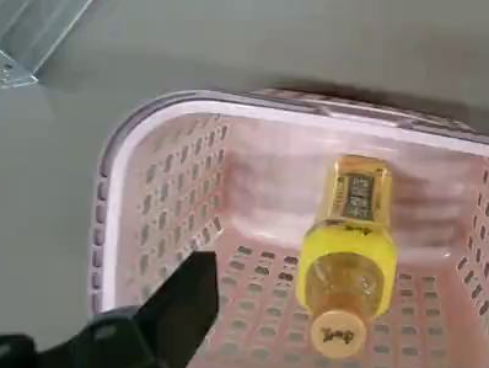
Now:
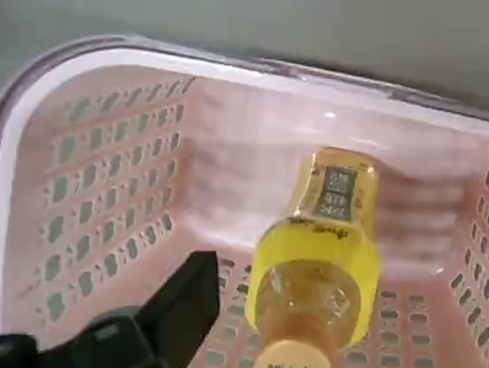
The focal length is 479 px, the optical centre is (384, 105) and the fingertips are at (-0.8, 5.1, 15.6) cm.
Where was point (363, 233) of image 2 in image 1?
[383, 229]
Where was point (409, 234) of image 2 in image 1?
[420, 225]
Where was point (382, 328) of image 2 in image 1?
[401, 303]
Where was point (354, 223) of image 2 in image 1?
[376, 221]
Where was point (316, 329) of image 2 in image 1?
[352, 303]
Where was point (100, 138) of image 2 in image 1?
[171, 162]
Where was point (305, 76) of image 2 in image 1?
[331, 114]
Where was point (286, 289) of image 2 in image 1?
[327, 275]
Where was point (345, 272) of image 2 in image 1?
[371, 260]
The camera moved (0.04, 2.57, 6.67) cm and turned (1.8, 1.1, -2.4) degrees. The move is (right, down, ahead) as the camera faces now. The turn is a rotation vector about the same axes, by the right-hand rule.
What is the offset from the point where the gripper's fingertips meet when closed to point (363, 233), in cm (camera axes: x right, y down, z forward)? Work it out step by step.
Same point in image 1: (383, 229)
Lens distortion: small
Corrected for the turn = (383, 229) rotated by (-1.8, -1.1, 2.4) degrees = (368, 245)
Shift in y = 245 - 233 = 12 px
Pixels from centre = 245 - 105 = 140 px
Depth = (focal length * move down - pixels from centre * move ahead) / shift = (479 * 2.57 - 140 * 6.67) / 12 = (1231.03 - 933.8) / 12 = 297.23 / 12 = 24.8 cm
Right of the camera = (x - centre x) * depth / focal length = (363 - 384) * 24.8 / 479 = -1.1 cm
Down from the camera = (y - centre y) * depth / focal length = (233 - 105) * 24.8 / 479 = 6.6 cm
Offset = (right, down, depth) - fingertips = (-1.1, 6.6, 24.8) - (-0.8, 5.1, 15.6) = (-0.3, 1.5, 9.2) cm
Between the fingers? no
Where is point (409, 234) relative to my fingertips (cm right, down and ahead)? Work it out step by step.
Same point in image 1: (420, 225)
Lens distortion: small
Corrected for the turn = (420, 225) rotated by (-1.8, -1.1, 2.4) degrees = (406, 242)
Shift in y = 242 - 234 = 8 px, too small to triangulate
Depth: about 40.0 cm
Right of the camera = (x - centre x) * depth / focal length = (409 - 384) * 40.0 / 479 = 2.1 cm
Down from the camera = (y - centre y) * depth / focal length = (234 - 105) * 40.0 / 479 = 10.8 cm
Offset = (right, down, depth) - fingertips = (2.1, 10.8, 40.0) - (-0.8, 5.1, 15.6) = (2.9, 5.7, 24.4) cm
Between the fingers? no
